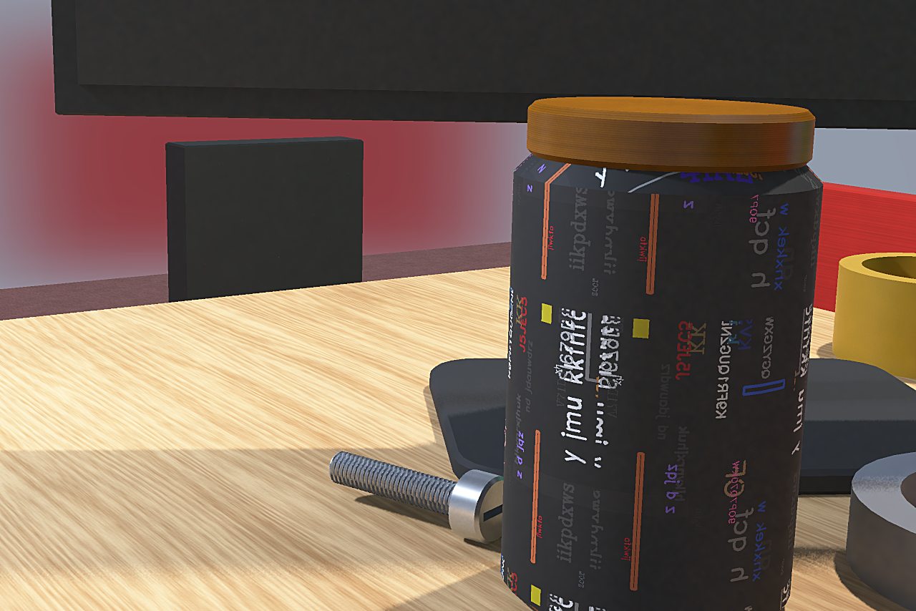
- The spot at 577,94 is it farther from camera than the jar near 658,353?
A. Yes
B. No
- A
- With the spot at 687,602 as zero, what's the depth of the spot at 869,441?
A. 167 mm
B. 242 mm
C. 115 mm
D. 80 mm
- A
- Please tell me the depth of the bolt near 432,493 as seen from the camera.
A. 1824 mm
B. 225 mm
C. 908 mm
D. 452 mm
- D
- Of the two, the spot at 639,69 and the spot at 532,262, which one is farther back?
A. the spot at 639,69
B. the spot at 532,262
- A
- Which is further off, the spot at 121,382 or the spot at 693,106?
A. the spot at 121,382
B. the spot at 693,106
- A
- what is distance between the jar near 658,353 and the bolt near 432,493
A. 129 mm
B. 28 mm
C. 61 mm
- A
